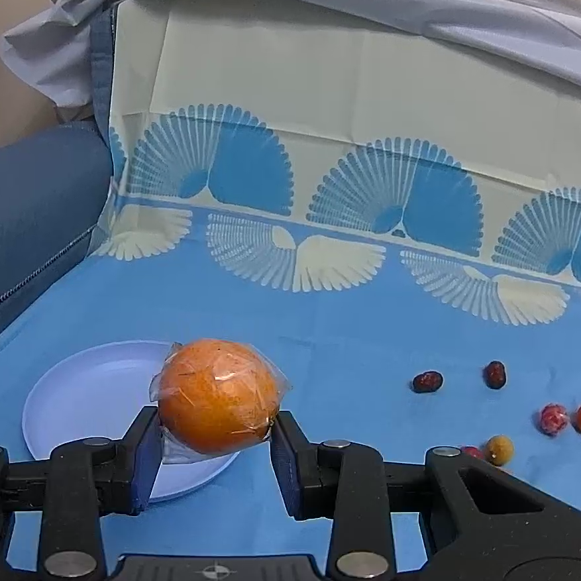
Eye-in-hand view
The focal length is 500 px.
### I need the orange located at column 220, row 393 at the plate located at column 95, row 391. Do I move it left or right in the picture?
left

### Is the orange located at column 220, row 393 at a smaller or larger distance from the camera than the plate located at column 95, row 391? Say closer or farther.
closer

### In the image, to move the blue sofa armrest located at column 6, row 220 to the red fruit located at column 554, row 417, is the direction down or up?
down

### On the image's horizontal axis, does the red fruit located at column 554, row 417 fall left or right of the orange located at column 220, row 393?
right

